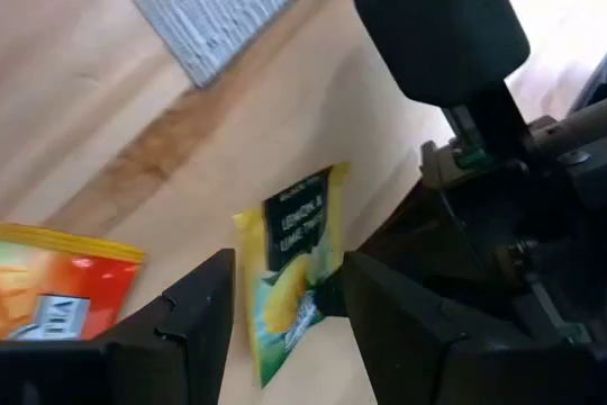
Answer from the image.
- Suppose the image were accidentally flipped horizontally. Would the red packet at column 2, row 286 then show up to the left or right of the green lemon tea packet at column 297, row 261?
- right
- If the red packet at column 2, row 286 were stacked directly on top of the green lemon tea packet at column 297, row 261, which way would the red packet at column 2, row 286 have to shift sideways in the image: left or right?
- right
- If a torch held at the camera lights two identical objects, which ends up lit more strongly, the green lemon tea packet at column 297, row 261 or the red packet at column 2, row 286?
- the red packet
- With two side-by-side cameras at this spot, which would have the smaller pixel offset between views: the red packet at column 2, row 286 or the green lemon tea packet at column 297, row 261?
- the green lemon tea packet
